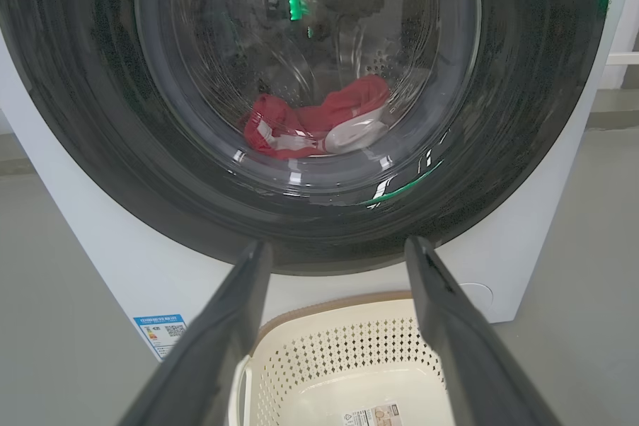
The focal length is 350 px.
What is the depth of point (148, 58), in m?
0.31
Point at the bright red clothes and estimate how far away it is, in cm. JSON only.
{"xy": [350, 100], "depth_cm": 43.1}
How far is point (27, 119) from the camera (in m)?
0.31
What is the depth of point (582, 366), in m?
0.50
